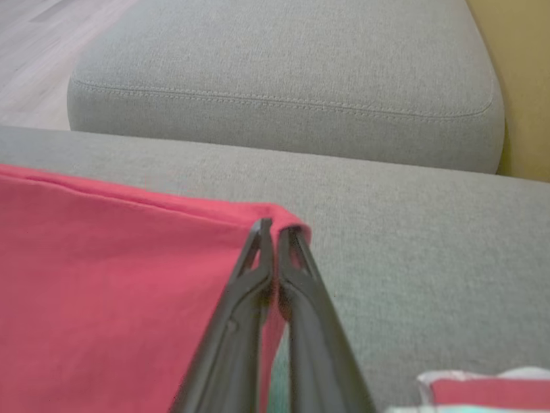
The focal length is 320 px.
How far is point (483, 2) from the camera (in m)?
0.487
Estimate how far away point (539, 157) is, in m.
0.331
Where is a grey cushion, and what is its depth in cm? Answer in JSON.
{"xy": [301, 46], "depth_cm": 36.9}
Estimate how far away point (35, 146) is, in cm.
27.5
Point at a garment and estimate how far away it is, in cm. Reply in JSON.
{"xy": [38, 278], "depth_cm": 16.8}
